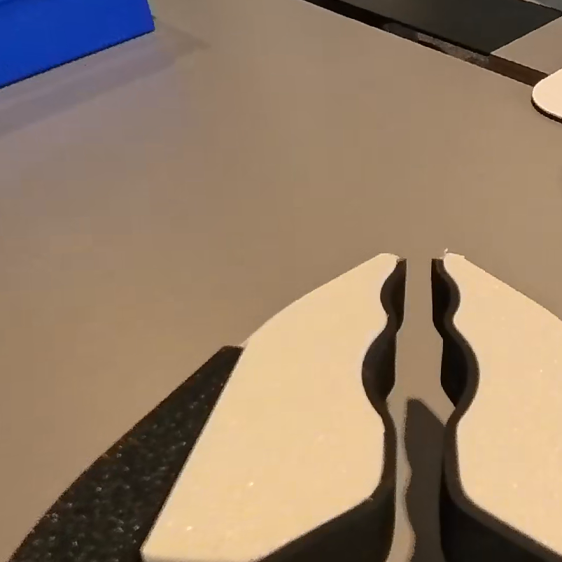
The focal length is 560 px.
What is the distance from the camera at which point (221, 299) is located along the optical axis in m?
0.26

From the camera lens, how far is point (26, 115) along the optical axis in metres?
0.44

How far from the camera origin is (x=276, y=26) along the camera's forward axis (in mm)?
483

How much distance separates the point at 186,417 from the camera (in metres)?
0.09

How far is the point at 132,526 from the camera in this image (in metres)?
0.07

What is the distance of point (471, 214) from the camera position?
0.27 meters

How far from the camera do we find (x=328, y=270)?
0.26m
